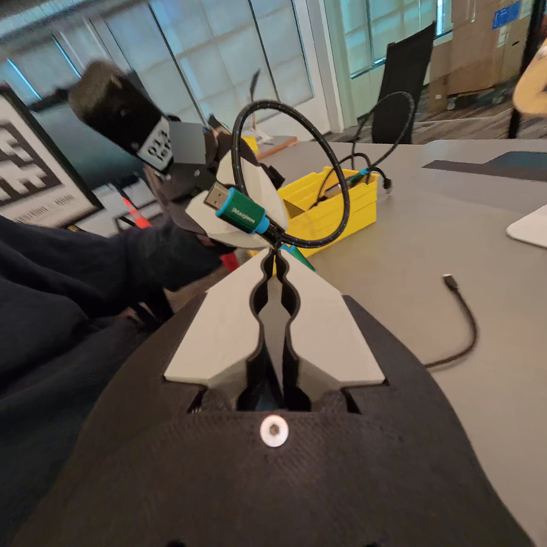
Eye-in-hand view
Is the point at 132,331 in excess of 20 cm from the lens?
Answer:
Yes.
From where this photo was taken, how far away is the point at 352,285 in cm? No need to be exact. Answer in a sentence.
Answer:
Relative to the camera, the point at 352,285 sits at a depth of 39 cm.
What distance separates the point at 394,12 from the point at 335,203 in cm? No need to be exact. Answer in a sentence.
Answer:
Measured in 3D, the distance from the point at 394,12 to the point at 335,203 is 616 cm.
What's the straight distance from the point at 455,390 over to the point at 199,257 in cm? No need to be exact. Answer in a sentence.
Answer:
The estimated distance from the point at 199,257 to the point at 455,390 is 35 cm.
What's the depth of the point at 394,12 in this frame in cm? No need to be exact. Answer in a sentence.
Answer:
The range from the camera to the point at 394,12 is 410 cm.
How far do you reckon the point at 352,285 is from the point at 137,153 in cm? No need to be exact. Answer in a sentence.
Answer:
The point at 352,285 and the point at 137,153 are 34 cm apart.
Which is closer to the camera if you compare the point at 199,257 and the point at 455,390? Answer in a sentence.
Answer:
Weighing the point at 199,257 against the point at 455,390 for camera distance, the nearer is the point at 455,390.
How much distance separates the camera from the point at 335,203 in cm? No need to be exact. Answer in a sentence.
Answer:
Seen from the camera, the point at 335,203 lies at a depth of 45 cm.
